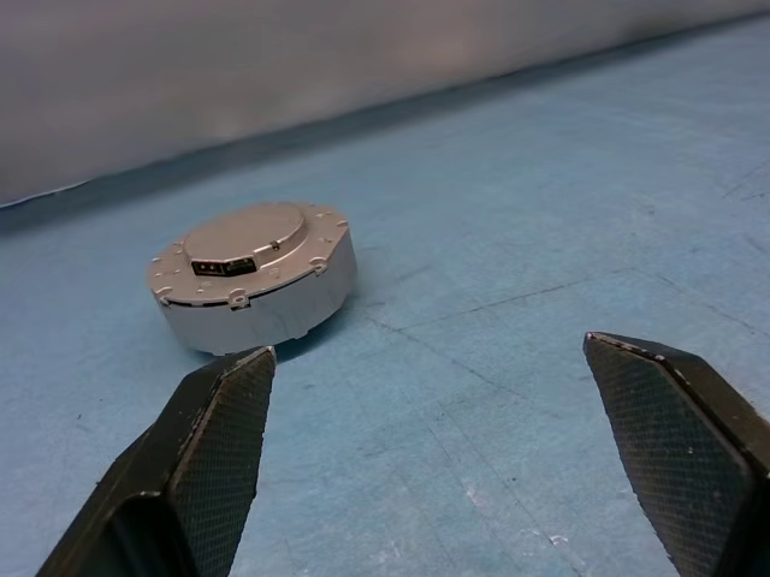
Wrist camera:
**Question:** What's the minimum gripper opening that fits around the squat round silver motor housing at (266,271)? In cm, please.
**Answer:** Approximately 9.7 centimeters.

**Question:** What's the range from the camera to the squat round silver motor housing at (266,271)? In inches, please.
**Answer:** Approximately 8.7 inches.

